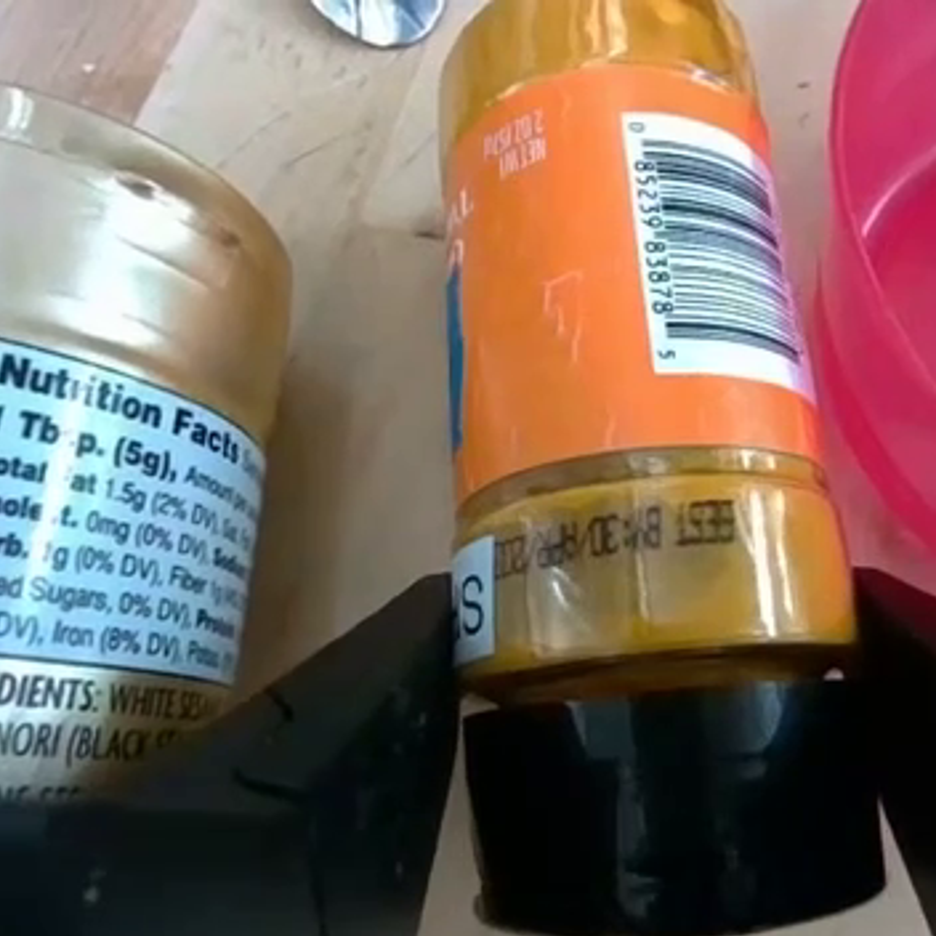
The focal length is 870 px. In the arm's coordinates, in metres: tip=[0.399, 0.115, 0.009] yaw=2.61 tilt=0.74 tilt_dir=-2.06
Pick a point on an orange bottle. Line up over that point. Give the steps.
Orange bottle: pixel (618, 400)
Spot straight below the gripper: (669, 621)
Offset right in the image ≈ -0.006 m
Offset up in the image ≈ 0.016 m
Image right, in the arm's axes = (cos(yaw), sin(yaw)) = (cos(2.61), sin(2.61)) = (-0.862, 0.507)
Image up, in the arm's axes = (-sin(yaw), cos(yaw)) = (-0.507, -0.862)
Move = offset right * image right + offset up * image up = -0.006 * (-0.862, 0.507) + 0.016 * (-0.507, -0.862) = (-0.003, -0.017) m
Target = tip + move = (0.399, 0.115) + (-0.003, -0.017) = (0.396, 0.098) m
Distance to move = sqrt((-0.003)^2 + (-0.017)^2) = 0.017 m
Lined up before moving (within 0.02 m)? 0.017 < 0.02, so yes
